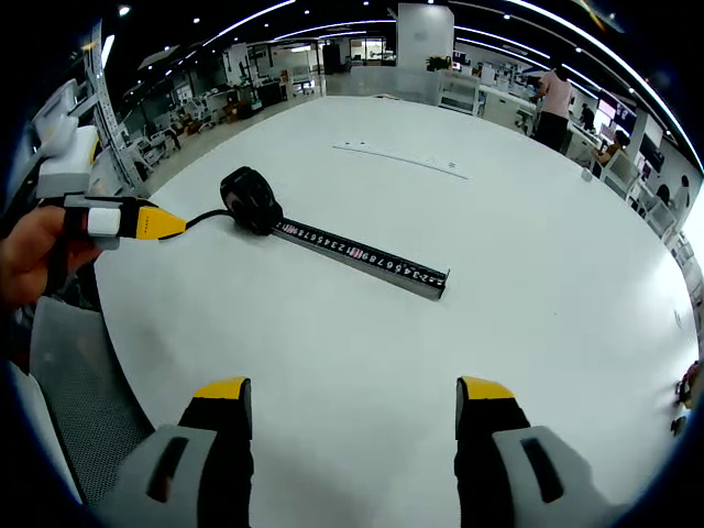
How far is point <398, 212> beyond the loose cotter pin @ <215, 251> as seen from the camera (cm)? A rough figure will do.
loose cotter pin not visible
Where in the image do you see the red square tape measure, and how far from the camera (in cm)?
no red square tape measure in this image
